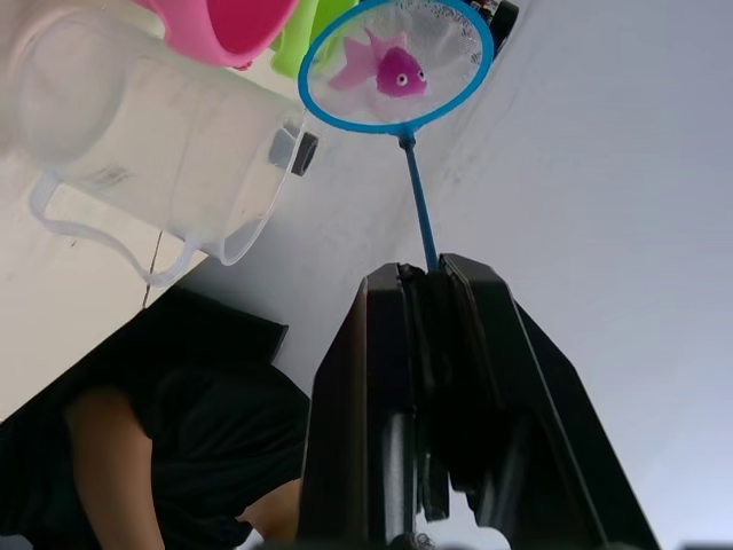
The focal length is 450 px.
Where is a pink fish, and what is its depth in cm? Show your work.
Pixel: (389, 67)
Opposite edges: (344, 56), (420, 69)
Apparent size = √((420 − 344)² + (69 − 56)²) = 77 px
True size ≈ 3.1 cm
Distance = focal length × true size ÷ apparent size = 450 × 3.1 ÷ 77 = 18.1 cm
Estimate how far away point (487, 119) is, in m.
0.699
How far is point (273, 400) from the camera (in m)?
0.847
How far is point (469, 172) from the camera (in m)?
0.726
